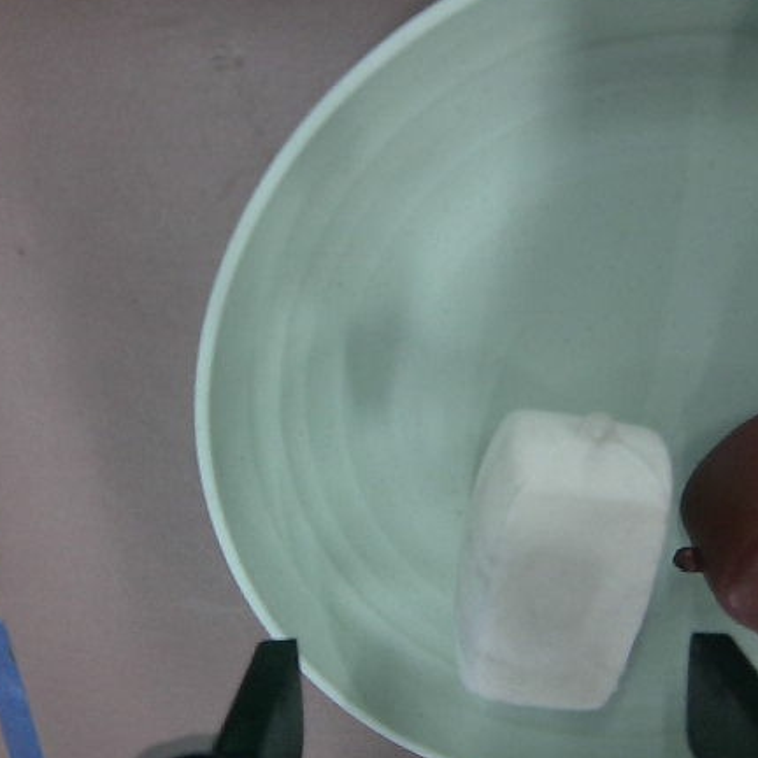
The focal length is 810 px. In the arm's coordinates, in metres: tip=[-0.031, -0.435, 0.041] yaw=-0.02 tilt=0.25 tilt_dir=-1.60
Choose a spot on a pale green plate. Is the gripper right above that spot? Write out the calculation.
Pale green plate: pixel (671, 195)
Going straight down, the gripper lands at: (488, 655)
Error right in the image ≈ 0.040 m
Error up in the image ≈ 0.086 m
Image right, in the arm's axes = (cos(yaw), sin(yaw)) = (cos(-0.02), sin(-0.02)) = (1.000, -0.020)
Image up, in the arm's axes = (-sin(yaw), cos(yaw)) = (0.020, 1.000)
Move = error right · image right + error up · image up = 0.040 · (1.000, -0.020) + 0.086 · (0.020, 1.000) = (0.042, 0.085) m
Goal = tip + move = (-0.031, -0.435) + (0.042, 0.085) = (0.011, -0.350) m
Length of the move = √(0.042² + 0.085²) = 0.095 m
Lined up (within 0.02 m)? 0.095 ≥ 0.02, so no
